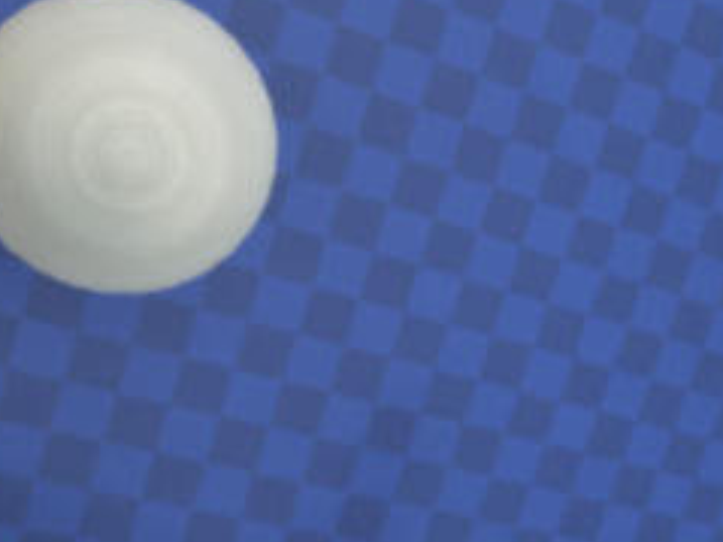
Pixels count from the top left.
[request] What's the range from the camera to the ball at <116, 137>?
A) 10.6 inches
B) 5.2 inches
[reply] A) 10.6 inches
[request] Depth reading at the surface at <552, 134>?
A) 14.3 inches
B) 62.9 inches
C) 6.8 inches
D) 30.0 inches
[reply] A) 14.3 inches
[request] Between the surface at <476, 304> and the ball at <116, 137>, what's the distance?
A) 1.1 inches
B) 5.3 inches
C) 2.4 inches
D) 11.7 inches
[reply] B) 5.3 inches
